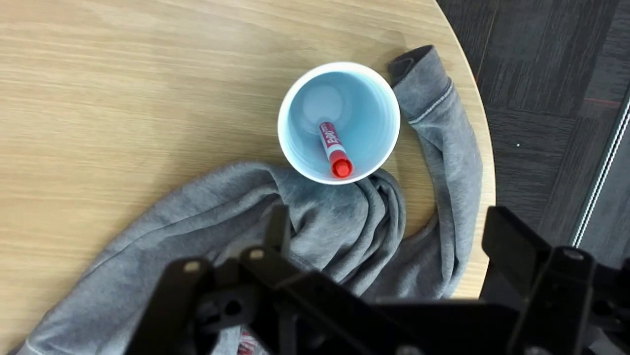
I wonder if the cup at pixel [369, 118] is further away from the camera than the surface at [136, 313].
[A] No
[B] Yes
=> A
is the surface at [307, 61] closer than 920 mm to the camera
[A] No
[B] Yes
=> B
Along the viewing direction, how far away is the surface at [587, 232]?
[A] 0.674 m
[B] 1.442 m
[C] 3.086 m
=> B
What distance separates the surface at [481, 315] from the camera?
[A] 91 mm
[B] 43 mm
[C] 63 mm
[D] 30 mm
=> A
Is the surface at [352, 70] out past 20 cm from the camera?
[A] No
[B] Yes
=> B
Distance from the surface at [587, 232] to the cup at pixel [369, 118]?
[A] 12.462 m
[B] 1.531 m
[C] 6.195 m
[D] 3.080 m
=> B
